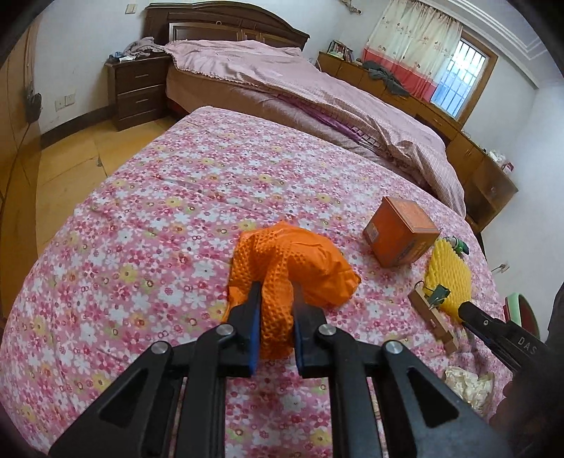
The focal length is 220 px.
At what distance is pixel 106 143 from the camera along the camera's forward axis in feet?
3.202

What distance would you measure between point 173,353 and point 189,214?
109mm

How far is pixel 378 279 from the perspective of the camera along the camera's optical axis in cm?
16.1

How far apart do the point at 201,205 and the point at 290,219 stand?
7.2 cm

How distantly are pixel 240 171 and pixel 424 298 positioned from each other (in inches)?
8.09

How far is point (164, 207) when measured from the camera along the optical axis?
14.7cm

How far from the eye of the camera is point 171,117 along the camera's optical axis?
51.76 inches

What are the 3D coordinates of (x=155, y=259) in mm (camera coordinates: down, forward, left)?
(16, 120, 77)

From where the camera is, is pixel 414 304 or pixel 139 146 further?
pixel 139 146

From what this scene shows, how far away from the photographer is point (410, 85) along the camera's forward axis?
2.106 metres

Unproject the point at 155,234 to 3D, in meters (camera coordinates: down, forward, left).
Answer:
(0.001, 0.131, 0.084)

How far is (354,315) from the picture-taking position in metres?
0.135

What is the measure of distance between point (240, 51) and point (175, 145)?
1644 millimetres

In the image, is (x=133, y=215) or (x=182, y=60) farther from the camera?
(x=182, y=60)

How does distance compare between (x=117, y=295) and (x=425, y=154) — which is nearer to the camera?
(x=117, y=295)

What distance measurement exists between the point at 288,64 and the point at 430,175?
169.9 centimetres

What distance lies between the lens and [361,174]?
0.272 meters

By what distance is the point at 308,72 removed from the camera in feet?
4.868

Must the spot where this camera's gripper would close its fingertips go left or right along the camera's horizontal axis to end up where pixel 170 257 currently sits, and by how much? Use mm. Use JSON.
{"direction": "left", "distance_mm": 68}

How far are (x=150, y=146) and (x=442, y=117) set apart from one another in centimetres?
316.6

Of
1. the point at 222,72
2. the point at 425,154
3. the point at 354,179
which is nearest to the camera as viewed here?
the point at 354,179

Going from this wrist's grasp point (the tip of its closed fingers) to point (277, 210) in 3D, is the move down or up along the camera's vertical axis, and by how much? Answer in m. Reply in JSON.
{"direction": "up", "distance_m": 0.054}

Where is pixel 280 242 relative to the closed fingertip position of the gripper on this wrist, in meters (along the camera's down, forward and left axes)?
(-0.030, -0.011, -0.001)

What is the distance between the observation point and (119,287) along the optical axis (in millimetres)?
100

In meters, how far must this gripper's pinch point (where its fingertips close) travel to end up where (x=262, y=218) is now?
0.060

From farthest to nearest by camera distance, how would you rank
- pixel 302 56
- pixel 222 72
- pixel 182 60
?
pixel 302 56 → pixel 182 60 → pixel 222 72

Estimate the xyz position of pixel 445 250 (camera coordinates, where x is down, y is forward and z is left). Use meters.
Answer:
(0.019, 0.188, -0.185)
